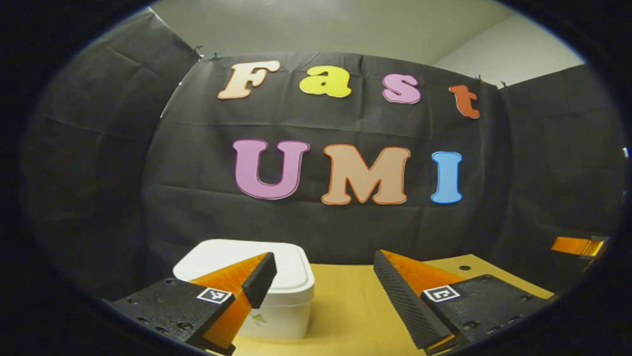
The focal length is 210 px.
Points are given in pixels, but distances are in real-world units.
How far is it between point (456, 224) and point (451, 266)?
0.689 ft

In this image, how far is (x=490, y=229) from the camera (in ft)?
2.164

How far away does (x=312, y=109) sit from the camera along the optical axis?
2.602 feet

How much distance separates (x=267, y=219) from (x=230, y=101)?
0.613m

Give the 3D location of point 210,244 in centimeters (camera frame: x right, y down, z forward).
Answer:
(-21.7, 15.6, 35.3)

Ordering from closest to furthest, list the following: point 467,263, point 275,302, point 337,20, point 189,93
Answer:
point 275,302
point 467,263
point 189,93
point 337,20

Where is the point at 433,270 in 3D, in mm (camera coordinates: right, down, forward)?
(71, 65, 96)

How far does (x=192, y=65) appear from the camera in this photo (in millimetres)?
816

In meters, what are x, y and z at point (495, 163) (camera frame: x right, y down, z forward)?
(0.843, -0.069, 0.666)

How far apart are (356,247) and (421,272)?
720 mm

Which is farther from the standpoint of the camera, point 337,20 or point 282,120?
point 337,20

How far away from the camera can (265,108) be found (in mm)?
795

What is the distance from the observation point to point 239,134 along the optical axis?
0.779 meters

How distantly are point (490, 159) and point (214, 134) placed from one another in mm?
1259

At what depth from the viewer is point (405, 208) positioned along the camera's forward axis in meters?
0.753

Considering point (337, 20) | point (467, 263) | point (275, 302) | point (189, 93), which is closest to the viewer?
point (275, 302)

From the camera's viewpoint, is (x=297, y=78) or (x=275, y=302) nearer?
(x=275, y=302)

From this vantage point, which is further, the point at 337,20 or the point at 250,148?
the point at 337,20

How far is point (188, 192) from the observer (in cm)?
74.3

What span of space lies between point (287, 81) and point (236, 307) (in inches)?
37.42

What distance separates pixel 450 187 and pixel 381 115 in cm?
46.7

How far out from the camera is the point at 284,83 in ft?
2.702

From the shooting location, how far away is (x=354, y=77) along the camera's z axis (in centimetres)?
82.2
